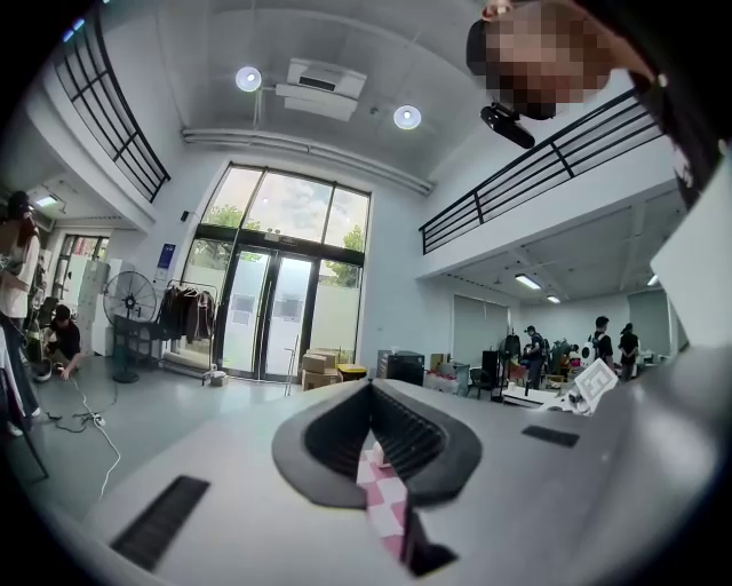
What's the camera's distance to the spot at pixel (x=318, y=164)? Round it. -> About 11 feet.
Give me the depth of the spot at pixel (x=382, y=298). Round it. -> About 11 feet.
If you measured from the camera, would the spot at pixel (x=317, y=379) or the spot at pixel (x=268, y=329) be closer? -> The spot at pixel (x=317, y=379).
Where along the depth axis is the spot at pixel (x=361, y=181), counting from the camera? Round it. -> About 12 feet.
I'm wondering how far the spot at pixel (x=382, y=298) is from the spot at pixel (x=318, y=164). Round it. -> About 11 feet.
Can you tell how far the spot at pixel (x=364, y=342) is from the camera? Round it. -> About 10 feet.
